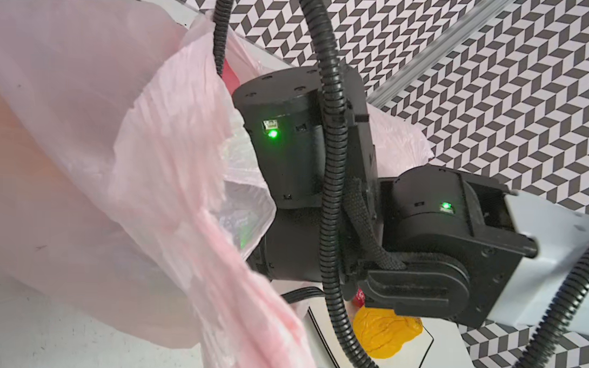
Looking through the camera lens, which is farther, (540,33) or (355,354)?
(540,33)

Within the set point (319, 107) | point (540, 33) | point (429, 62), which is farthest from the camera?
point (429, 62)

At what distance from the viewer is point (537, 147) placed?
71.4 centimetres

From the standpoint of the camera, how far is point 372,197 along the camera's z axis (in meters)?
0.188

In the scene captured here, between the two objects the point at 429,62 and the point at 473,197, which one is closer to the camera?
the point at 473,197

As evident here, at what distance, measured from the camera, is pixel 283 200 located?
18.5 centimetres

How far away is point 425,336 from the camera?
600mm

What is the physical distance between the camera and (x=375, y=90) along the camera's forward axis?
0.928 meters

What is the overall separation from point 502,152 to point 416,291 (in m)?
0.683

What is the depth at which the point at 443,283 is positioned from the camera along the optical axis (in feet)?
0.604

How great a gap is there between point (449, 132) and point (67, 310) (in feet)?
2.617

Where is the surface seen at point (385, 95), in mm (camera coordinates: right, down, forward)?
(237, -212, 930)

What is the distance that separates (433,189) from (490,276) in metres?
0.050

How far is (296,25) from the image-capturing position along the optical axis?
69.0 cm

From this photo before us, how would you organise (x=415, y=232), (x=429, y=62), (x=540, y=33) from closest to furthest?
1. (x=415, y=232)
2. (x=540, y=33)
3. (x=429, y=62)

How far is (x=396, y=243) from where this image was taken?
19.4 centimetres

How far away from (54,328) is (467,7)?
0.873 m

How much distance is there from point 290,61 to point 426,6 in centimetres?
29.5

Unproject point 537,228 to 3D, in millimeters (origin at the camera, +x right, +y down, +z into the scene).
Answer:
(124, 21, 186)

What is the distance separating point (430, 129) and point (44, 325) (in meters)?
0.818

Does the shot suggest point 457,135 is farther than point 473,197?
Yes

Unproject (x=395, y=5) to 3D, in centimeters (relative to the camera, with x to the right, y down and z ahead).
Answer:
(20.2, -33.2, 71.8)

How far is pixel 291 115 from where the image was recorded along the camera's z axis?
0.551 ft
